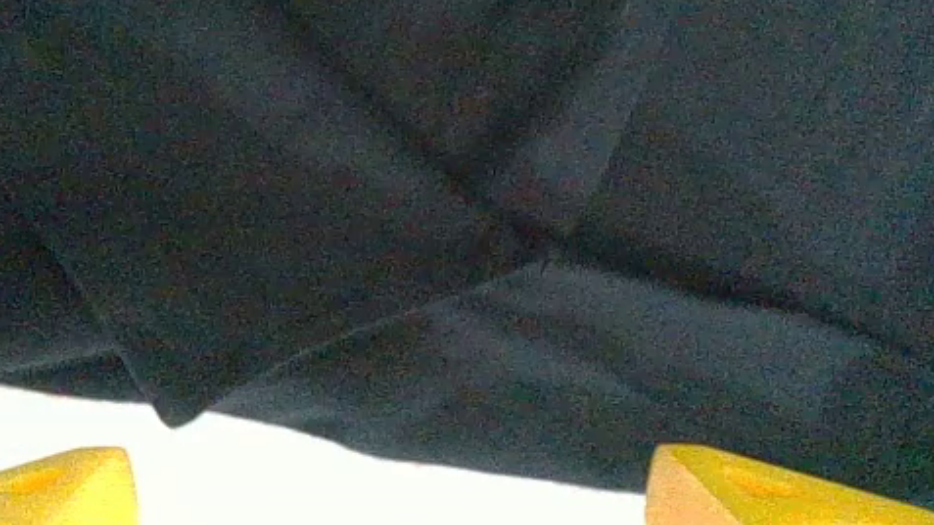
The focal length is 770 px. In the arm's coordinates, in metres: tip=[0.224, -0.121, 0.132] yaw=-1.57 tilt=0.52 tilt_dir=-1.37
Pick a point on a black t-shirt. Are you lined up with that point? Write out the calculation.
Black t-shirt: at (365, 53)
Where the gripper would land: (156, 198)
Error right in the picture ~ 0.057 m
Error up in the picture ~ 0.031 m
Picture right, in the arm's axes = (cos(yaw), sin(yaw)) = (cos(-1.57), sin(-1.57)) = (0.001, -1.000)
Picture up, in the arm's axes = (-sin(yaw), cos(yaw)) = (1.000, 0.001)
Move = error right * picture right + error up * picture up = 0.057 * (0.001, -1.000) + 0.031 * (1.000, 0.001) = (0.031, -0.057) m
Target = tip + move = (0.224, -0.121) + (0.031, -0.057) = (0.255, -0.178) m
Distance to move = sqrt(0.031**2 + (-0.057)**2) = 0.065 m
Lined up (within 0.02 m)? 0.065 >= 0.02, so no
